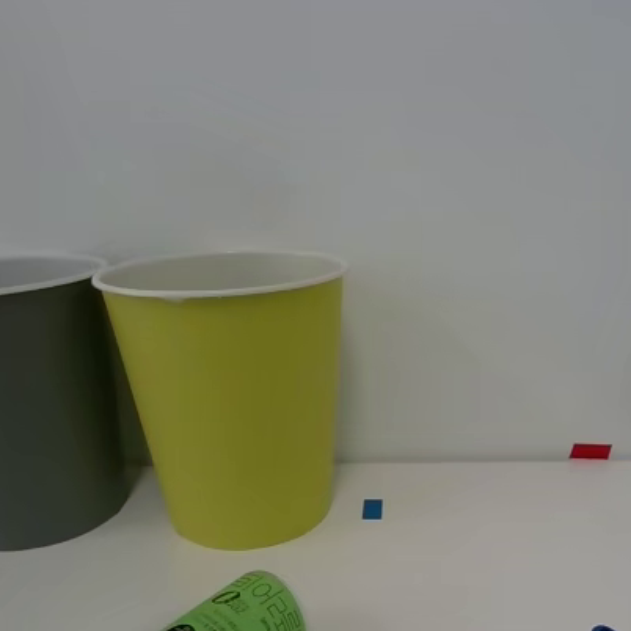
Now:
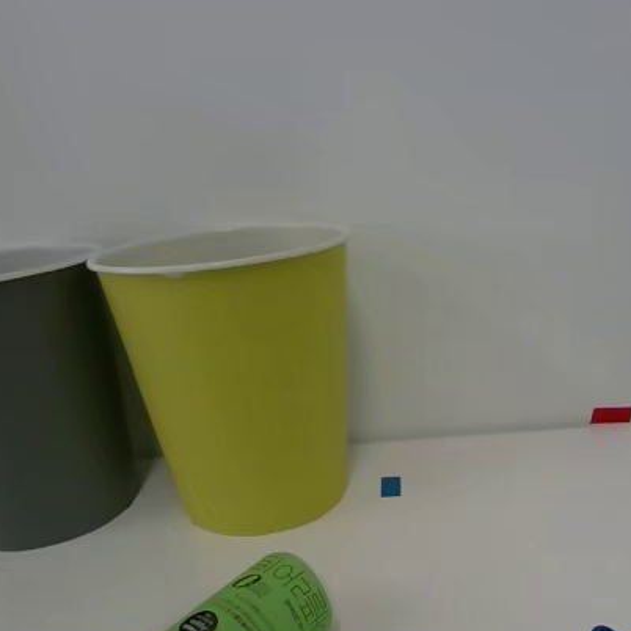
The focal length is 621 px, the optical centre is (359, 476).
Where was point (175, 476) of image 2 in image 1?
[163, 488]
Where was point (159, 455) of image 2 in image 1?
[149, 465]
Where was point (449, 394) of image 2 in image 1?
[435, 422]
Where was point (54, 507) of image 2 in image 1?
[44, 511]
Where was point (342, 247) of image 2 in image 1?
[340, 279]
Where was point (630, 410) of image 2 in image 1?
[608, 448]
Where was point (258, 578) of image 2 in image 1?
[237, 595]
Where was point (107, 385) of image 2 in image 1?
[103, 395]
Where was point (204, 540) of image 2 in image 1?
[188, 552]
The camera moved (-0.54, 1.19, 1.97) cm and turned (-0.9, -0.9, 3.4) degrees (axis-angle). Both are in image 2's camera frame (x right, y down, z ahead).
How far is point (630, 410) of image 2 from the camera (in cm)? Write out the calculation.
Same point in image 1: (608, 448)
Lens distortion: small
Without the rotation = (608, 448) rotated by (0.9, 0.9, -3.4) degrees = (617, 423)
Parallax in x = 617 − 630 = -13 px
Pixels from centre = 617 − 359 = 258 px
Depth = (focal length × move right − pixels from centre × move ahead) ÷ parallax = (621 × (-0.54) − 258 × 1.97) ÷ (-13) = (-335.34 − 508.26) ÷ (-13) = -843.6 ÷ (-13) = 64.9 cm
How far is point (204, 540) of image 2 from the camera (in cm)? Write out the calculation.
Same point in image 1: (188, 552)
Lens distortion: small
Without the rotation = (188, 552) rotated by (0.9, 0.9, -3.4) degrees = (203, 551)
Parallax in y = 551 − 540 = 11 px
Pixels from centre = 551 − 476 = 75 px
Depth = (focal length × move down − pixels from centre × move ahead) ÷ parallax = (621 × 1.19 − 75 × 1.97) ÷ 11 = (738.99 − 147.75) ÷ 11 = 591.24 ÷ 11 = 53.7 cm
